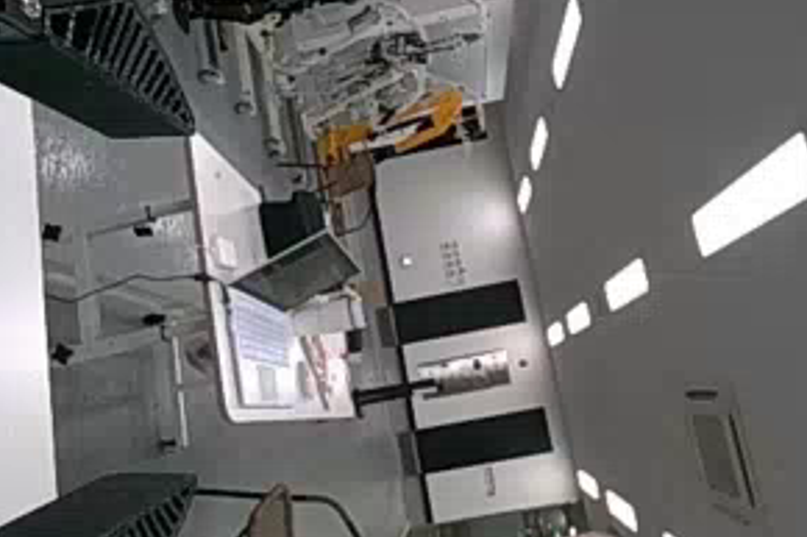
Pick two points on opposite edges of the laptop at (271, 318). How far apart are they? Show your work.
Physical span ≈ 33.3 cm
Edges: (237, 389), (312, 237)
Span in pixels = √((312 − 237)² + (389 − 237)²) = 169 px
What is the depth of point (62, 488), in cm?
164.5
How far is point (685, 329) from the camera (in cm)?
421.5
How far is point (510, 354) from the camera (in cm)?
910.2
